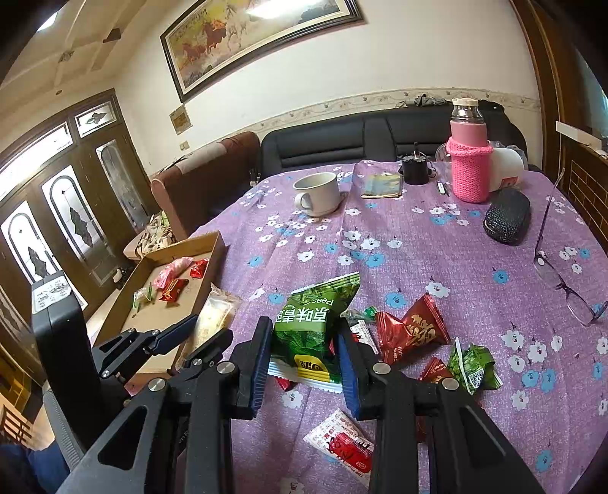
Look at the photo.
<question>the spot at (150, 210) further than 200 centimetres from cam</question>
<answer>yes</answer>
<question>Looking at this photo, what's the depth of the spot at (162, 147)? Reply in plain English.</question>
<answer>From where the picture was taken, the spot at (162, 147) is about 92.6 inches away.</answer>
